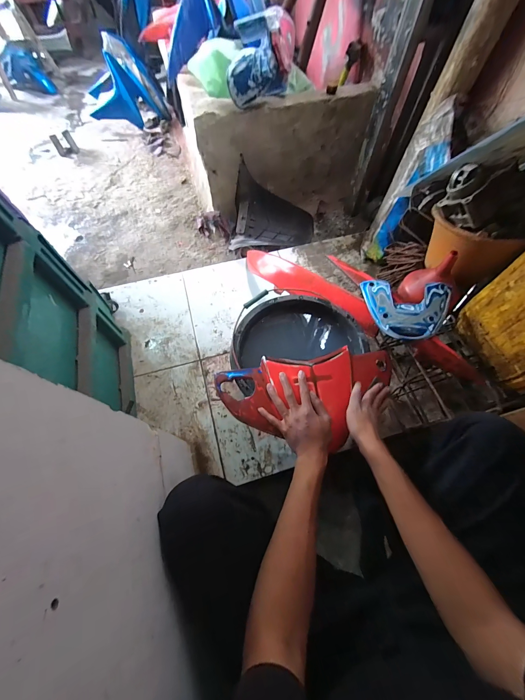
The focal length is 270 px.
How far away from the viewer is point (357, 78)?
3.495ft

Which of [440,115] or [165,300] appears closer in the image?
[440,115]

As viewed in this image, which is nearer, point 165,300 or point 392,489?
point 392,489

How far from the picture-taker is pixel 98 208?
1.370m

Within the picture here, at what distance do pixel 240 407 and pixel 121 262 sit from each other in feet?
3.329

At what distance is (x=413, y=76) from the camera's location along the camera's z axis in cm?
81.2

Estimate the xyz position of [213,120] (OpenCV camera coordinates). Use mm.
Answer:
(-164, -776, 905)

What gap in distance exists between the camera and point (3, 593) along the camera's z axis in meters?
0.159

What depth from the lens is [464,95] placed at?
679 mm

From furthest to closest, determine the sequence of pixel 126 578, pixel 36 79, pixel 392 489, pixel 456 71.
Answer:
pixel 36 79 → pixel 456 71 → pixel 392 489 → pixel 126 578

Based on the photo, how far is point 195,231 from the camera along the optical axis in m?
1.258

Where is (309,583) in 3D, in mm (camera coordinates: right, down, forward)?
(63, 309, 355)

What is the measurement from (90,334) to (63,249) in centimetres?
87.0

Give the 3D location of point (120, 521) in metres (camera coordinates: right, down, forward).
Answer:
(-0.155, 0.186, 0.291)

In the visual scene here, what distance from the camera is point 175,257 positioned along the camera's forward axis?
3.981 ft

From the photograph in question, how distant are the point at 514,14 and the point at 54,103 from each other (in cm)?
246.5

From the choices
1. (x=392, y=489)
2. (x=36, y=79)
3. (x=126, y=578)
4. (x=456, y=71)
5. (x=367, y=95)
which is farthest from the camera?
(x=36, y=79)

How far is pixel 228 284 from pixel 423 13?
33.31 inches

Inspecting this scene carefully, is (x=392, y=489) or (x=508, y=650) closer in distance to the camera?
(x=508, y=650)

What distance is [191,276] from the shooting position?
1.029 m

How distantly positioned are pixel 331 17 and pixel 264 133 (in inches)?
25.98

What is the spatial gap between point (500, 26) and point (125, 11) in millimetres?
2038

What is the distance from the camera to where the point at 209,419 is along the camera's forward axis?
79.6 centimetres
